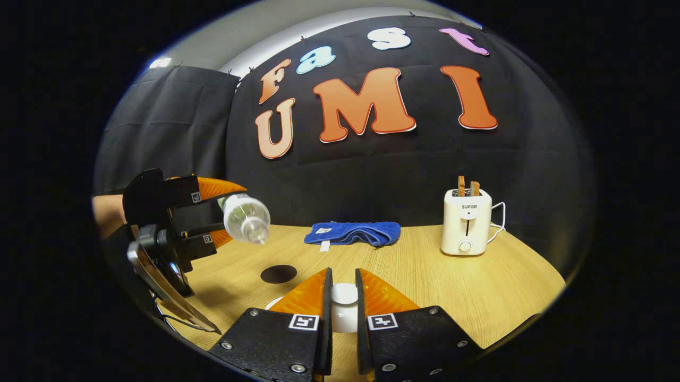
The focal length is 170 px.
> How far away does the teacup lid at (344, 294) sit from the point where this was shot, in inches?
4 inches
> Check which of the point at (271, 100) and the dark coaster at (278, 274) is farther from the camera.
the point at (271, 100)
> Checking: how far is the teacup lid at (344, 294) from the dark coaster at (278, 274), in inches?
12 inches
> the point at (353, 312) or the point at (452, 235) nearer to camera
the point at (353, 312)
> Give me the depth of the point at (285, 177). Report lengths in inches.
28 inches
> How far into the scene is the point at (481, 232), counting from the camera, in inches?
10 inches
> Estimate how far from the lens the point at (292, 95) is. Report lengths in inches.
25 inches
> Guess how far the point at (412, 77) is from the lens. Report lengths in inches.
16 inches
